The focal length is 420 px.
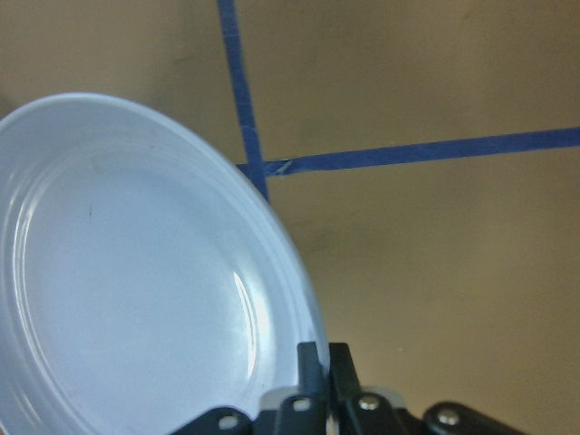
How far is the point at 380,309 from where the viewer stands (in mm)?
264

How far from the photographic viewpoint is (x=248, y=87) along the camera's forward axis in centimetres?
24.5

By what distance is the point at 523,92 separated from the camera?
0.22 meters

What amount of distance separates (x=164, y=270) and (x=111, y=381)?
0.217 ft

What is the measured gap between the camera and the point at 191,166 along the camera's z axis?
0.568ft

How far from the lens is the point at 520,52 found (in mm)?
213

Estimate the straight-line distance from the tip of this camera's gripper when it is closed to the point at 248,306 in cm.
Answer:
4.3

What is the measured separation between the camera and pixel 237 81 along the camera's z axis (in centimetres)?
24.5

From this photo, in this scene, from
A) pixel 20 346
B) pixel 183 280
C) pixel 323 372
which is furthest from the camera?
pixel 20 346

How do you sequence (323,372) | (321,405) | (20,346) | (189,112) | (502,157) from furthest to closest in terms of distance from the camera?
(189,112) → (502,157) → (20,346) → (323,372) → (321,405)

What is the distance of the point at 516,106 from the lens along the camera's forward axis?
0.723 ft

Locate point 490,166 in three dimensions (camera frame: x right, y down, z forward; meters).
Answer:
(0.109, -0.028, 0.230)

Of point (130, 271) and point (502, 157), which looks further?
point (502, 157)

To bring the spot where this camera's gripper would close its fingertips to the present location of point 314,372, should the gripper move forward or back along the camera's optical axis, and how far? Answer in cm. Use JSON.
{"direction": "back", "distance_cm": 2.8}

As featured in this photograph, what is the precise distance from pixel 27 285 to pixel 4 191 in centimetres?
4.7

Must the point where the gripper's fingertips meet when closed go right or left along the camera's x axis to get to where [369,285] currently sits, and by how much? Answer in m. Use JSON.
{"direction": "right", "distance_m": 0.036}

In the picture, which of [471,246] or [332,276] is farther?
[332,276]

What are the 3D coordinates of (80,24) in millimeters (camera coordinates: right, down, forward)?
(-128, -117, 253)

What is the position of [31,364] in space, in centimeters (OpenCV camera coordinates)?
(-13.0, 7.3, 20.9)

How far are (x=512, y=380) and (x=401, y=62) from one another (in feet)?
0.67

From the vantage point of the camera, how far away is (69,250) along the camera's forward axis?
0.20 m

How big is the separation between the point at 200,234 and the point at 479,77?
16.4 centimetres

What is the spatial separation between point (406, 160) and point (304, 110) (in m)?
0.07

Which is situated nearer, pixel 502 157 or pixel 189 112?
pixel 502 157

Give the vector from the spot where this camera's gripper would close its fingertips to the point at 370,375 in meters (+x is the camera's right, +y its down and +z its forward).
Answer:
(0.040, 0.047, 0.118)

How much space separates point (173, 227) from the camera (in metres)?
0.18

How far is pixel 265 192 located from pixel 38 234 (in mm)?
123
